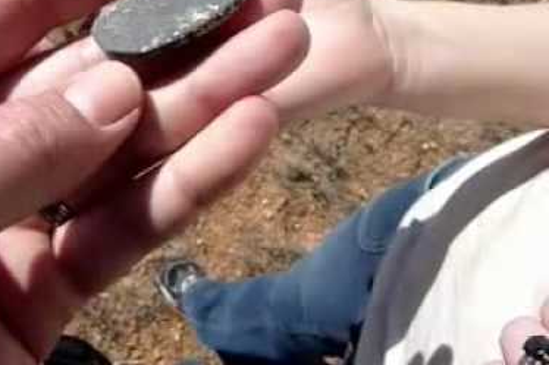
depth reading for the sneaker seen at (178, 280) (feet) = 9.5
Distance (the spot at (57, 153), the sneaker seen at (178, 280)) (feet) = 3.6
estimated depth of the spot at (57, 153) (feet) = 6.0
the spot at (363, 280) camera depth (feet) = 7.7
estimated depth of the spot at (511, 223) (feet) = 6.8
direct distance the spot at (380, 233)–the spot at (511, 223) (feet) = 1.0
